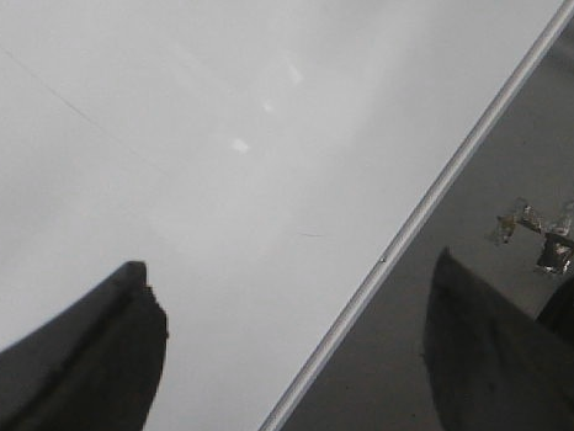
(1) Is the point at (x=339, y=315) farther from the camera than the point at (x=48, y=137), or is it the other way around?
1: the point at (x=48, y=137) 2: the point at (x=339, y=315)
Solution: 2: the point at (x=339, y=315)
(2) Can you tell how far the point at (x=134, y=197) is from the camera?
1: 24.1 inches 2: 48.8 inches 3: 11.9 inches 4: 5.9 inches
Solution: 3: 11.9 inches
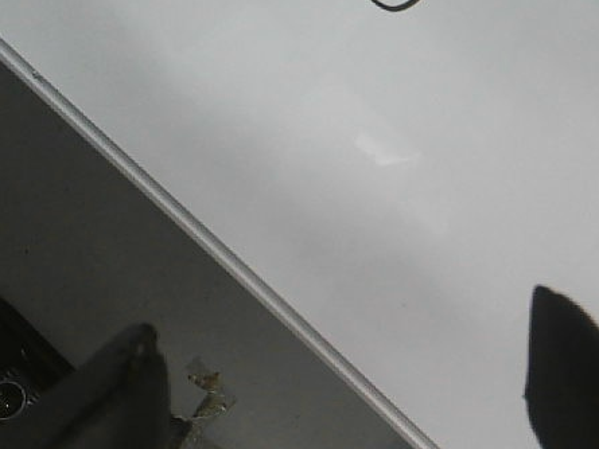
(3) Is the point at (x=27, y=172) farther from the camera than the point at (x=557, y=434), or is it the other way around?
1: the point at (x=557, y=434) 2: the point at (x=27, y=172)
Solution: 2: the point at (x=27, y=172)
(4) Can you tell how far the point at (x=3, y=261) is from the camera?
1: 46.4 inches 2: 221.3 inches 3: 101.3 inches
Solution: 1: 46.4 inches
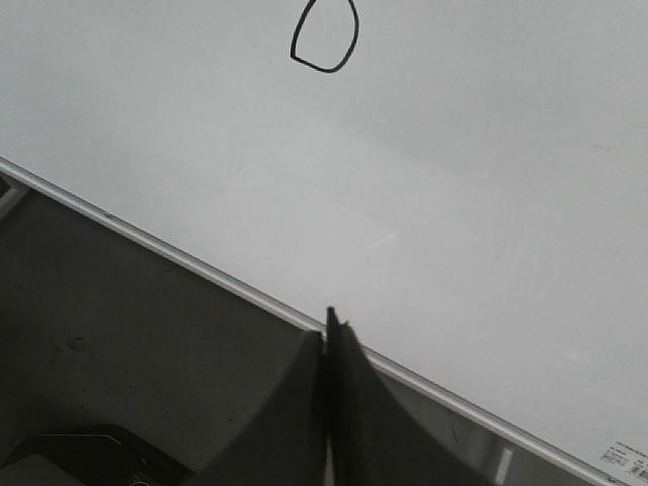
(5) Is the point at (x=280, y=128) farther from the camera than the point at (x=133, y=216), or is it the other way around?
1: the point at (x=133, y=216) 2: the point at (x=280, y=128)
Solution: 1: the point at (x=133, y=216)
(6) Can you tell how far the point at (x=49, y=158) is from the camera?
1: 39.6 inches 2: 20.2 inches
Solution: 2: 20.2 inches
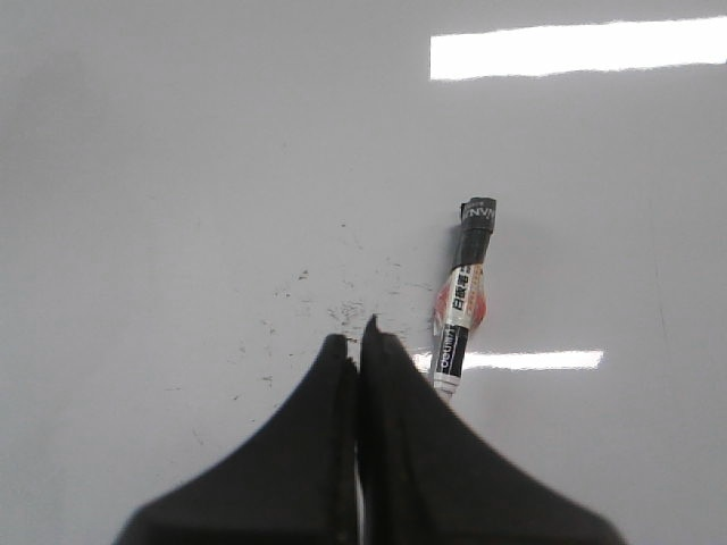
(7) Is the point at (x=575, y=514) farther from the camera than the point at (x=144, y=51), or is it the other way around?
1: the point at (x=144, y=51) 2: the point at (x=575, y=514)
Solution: 1: the point at (x=144, y=51)
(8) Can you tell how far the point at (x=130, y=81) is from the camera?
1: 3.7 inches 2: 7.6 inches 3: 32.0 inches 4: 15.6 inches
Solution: 4: 15.6 inches
